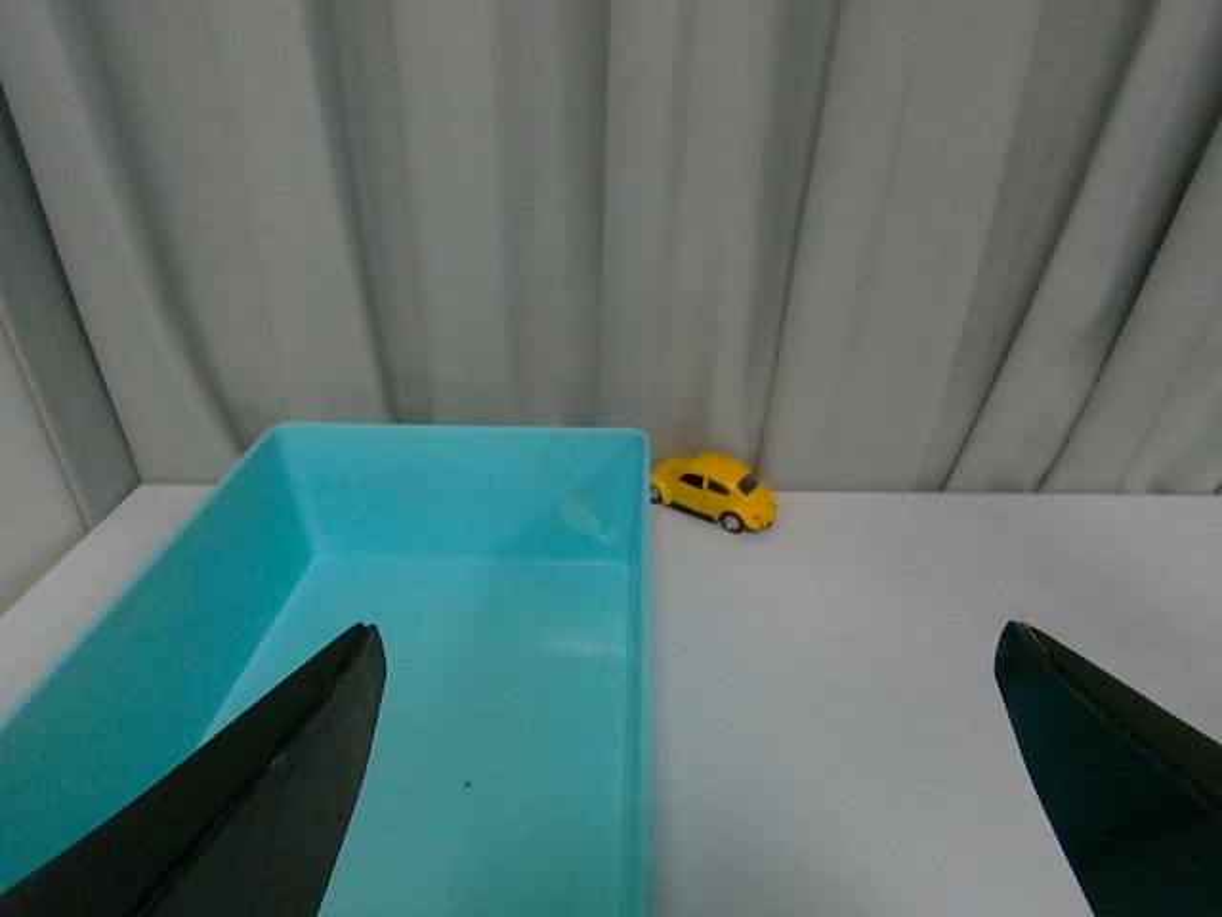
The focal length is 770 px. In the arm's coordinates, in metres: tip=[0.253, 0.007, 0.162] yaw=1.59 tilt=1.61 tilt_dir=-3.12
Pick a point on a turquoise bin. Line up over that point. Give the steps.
Turquoise bin: at (489, 545)
Going straight down, the gripper lands: below the image
Gap right in the image ≈ -0.086 m
Gap up in the image ≈ 0.360 m
Image right, in the arm's axes = (cos(yaw), sin(yaw)) = (cos(1.59), sin(1.59)) = (-0.019, 1.000)
Image up, in the arm's axes = (-sin(yaw), cos(yaw)) = (-1.000, -0.019)
Move = gap right × image right + gap up × image up = -0.086 × (-0.019, 1.000) + 0.360 × (-1.000, -0.019) = (-0.358, -0.093) m
Goal = tip + move = (0.253, 0.007) + (-0.358, -0.093) = (-0.105, -0.086) m
Length of the move = √((-0.358)² + (-0.093)²) = 0.370 m
Lined up before moving (within 0.02 m)? 0.370 ≥ 0.02, so no
